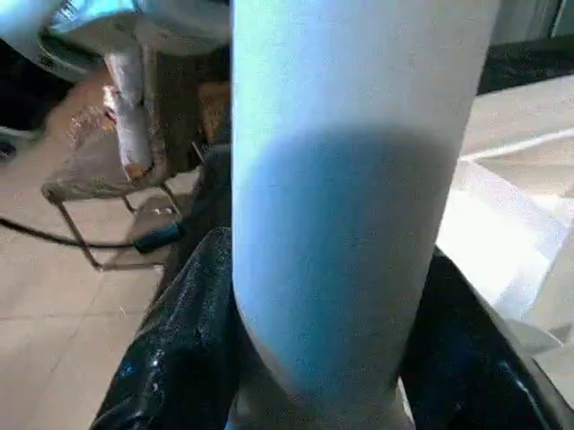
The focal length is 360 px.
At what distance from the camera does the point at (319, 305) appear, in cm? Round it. 6 centimeters
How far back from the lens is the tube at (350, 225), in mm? 55 millimeters
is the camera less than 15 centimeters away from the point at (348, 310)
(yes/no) yes
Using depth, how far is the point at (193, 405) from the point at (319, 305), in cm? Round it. 3 centimeters
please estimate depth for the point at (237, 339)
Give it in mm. 75 millimeters
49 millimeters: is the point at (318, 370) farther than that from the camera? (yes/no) yes
